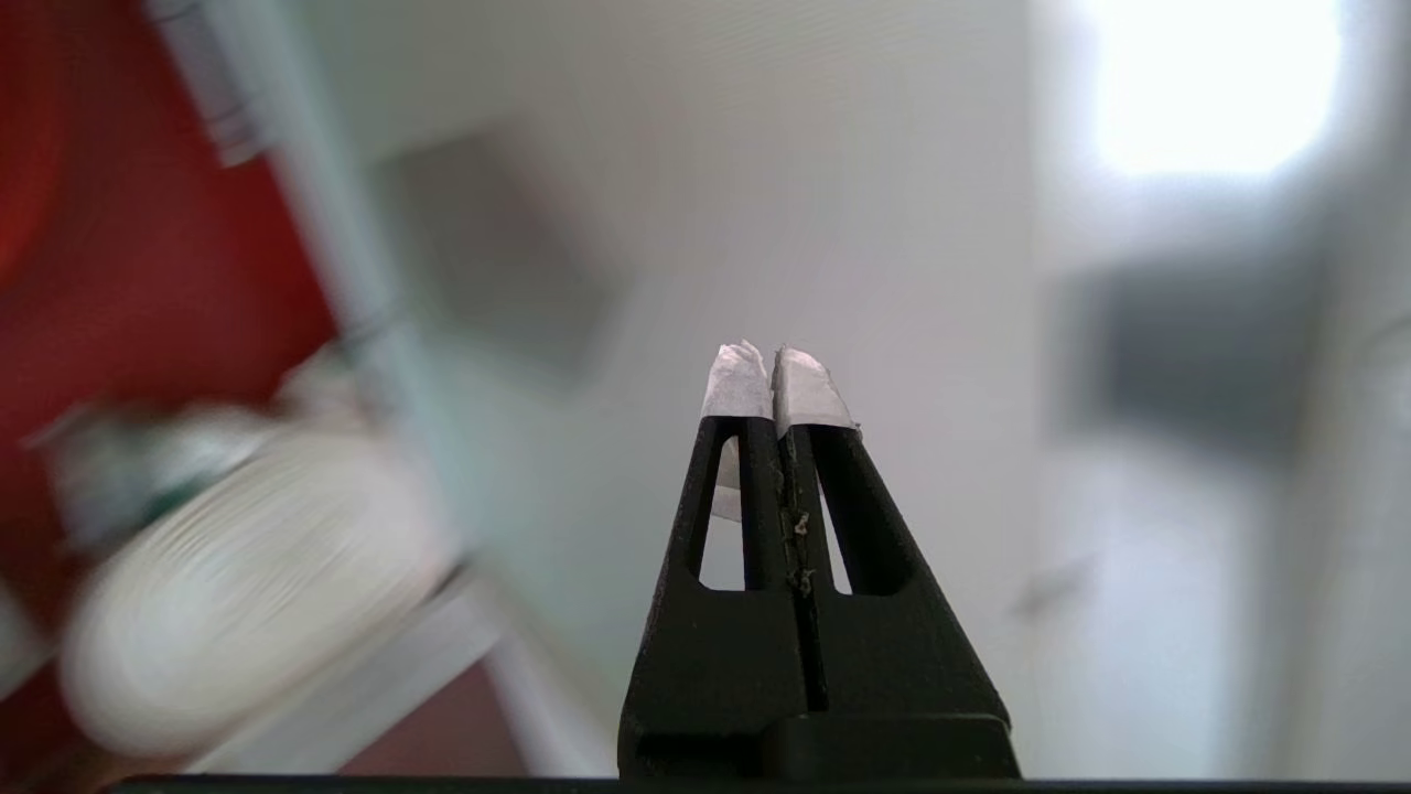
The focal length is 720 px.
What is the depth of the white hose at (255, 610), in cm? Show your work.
True size ≈ 17.4 cm
Edge pixels: (184, 506), (302, 679)
Size in the image = √((302 - 184)² + (679 - 506)²) = 209 px
Depth = focal length · true size / size in the image = 720 · 17.4 / 209 = 59.9 cm
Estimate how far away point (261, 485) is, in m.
0.578
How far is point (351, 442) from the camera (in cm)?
62.6
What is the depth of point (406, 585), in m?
0.662
